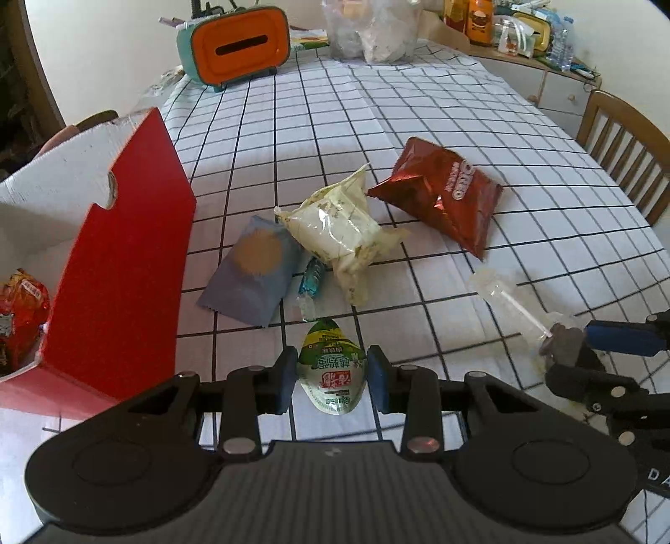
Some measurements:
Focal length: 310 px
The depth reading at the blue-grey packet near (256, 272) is 214 millimetres.
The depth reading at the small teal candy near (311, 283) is 209 millimetres.
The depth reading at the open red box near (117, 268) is 140 millimetres.
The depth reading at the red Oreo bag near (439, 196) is 221 millimetres.
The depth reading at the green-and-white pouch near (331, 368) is 139 millimetres.
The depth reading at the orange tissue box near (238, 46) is 431 millimetres.
